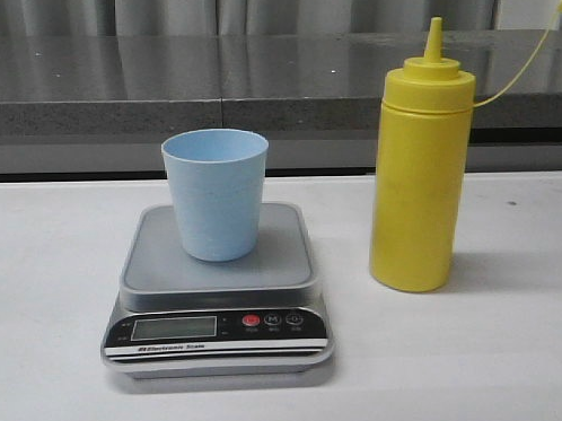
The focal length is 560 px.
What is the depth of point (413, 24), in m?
1.221
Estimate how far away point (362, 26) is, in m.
1.232
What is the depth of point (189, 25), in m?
1.195
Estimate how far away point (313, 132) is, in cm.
65.5
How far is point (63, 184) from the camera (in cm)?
65.0
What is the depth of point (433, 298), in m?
0.428
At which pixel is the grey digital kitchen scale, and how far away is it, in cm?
(178, 314), 37.7 cm
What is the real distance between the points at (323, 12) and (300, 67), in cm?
13.0
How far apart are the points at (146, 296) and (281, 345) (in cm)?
9.9
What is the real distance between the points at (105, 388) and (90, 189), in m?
0.348
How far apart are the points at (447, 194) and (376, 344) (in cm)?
12.1
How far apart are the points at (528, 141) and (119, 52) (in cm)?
89.3
